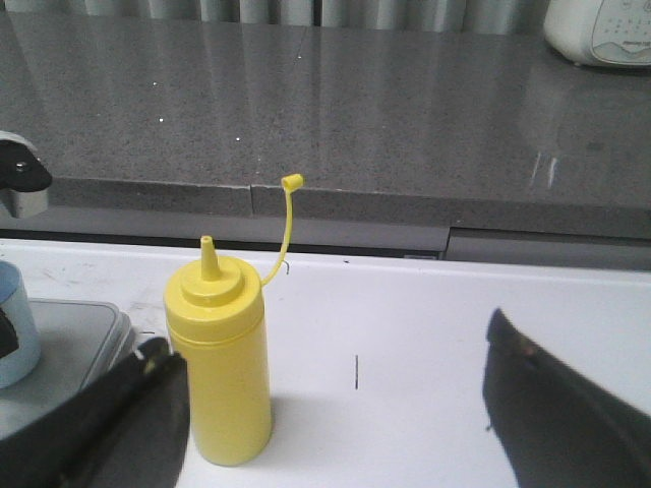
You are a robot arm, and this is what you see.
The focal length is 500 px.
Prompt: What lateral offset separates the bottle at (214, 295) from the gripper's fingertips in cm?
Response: Close to 6.8 centimeters left.

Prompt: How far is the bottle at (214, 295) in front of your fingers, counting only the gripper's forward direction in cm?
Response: About 16.5 centimeters, forward only.

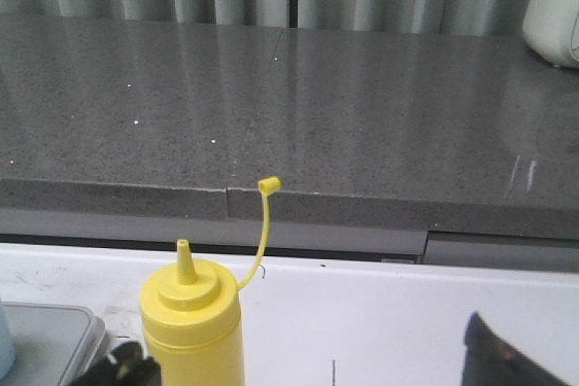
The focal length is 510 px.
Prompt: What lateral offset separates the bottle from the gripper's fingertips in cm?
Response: Close to 6.7 centimeters left.

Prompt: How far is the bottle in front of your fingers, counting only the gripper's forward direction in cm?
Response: About 16.7 centimeters, forward only.

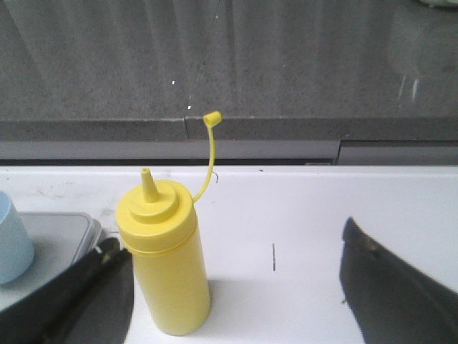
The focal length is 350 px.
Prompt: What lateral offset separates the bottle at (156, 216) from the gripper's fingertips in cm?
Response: Close to 5.5 centimeters left.

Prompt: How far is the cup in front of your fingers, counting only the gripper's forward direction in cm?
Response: About 19.6 centimeters, forward only.

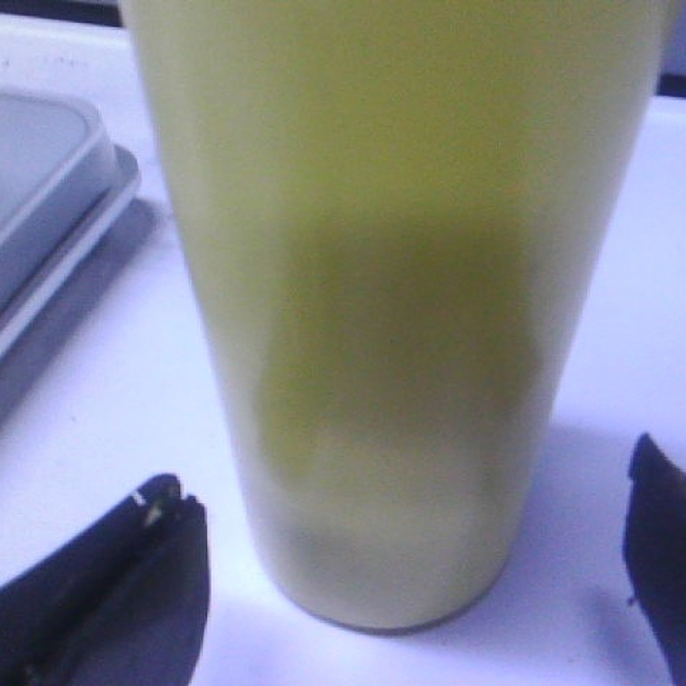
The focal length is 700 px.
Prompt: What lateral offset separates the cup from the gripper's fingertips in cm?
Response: Close to 0.3 centimeters left.

